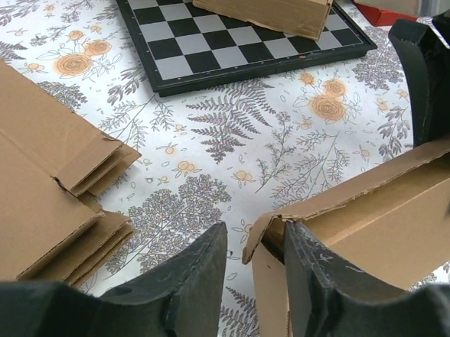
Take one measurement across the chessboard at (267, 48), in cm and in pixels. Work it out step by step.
Actual span ≈ 32.0 cm
Edge pixels: (135, 48), (375, 48)
Span in pixels = 375 − 135 = 240 px
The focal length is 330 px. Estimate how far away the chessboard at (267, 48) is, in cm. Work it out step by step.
Distance = focal length × actual span ÷ span in pixels = 330 × 32.0 ÷ 240 = 44.0 cm
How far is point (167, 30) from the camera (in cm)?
41.6
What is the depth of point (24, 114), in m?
0.312
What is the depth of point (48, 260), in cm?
21.2
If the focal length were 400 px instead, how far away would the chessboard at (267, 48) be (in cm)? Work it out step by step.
Distance = focal length × actual span ÷ span in pixels = 400 × 32.0 ÷ 240 = 53.3 cm
